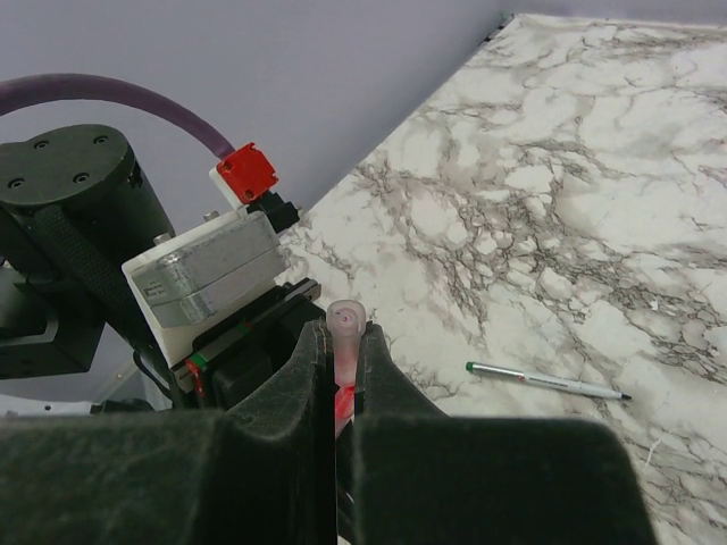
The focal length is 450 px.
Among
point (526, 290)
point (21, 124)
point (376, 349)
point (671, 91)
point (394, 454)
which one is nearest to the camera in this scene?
point (394, 454)

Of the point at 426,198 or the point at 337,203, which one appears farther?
the point at 337,203

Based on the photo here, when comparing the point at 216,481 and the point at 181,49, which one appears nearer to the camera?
the point at 216,481

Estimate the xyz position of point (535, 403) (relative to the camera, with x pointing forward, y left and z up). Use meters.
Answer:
(0.375, -0.143, -0.108)

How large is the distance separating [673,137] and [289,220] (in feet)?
1.486

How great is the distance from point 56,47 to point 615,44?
2.178 feet

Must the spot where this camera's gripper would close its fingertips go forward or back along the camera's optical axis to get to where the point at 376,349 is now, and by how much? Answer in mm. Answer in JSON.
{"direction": "back", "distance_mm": 35}

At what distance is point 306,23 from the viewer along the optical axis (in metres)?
0.608

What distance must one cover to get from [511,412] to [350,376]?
0.288 meters

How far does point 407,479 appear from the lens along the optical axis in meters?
0.031

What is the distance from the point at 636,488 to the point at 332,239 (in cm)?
61.0

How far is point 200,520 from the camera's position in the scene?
38 millimetres

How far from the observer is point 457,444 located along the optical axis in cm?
3.2

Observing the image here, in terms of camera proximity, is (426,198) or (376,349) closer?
(376,349)

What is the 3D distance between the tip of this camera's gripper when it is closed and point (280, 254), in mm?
38

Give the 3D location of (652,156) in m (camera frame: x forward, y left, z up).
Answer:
(0.445, -0.288, 0.121)

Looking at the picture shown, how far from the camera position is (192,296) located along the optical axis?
139 millimetres

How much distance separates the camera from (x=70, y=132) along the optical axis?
0.203 metres

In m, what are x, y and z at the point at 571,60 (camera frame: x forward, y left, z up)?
(0.579, -0.269, 0.283)

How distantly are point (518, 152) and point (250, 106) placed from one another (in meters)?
0.370

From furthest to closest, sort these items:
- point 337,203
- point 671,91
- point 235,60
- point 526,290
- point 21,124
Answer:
point 337,203 > point 235,60 > point 21,124 > point 671,91 > point 526,290

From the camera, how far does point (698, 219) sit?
0.388 metres

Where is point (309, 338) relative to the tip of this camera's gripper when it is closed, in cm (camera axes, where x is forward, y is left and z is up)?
(-2.5, 1.0, 0.2)

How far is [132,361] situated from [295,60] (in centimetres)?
53.7

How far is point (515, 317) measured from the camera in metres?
0.427

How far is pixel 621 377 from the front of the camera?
13.87 inches

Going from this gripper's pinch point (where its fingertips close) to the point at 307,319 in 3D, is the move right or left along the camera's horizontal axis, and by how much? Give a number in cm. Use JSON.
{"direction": "left", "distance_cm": 2.1}
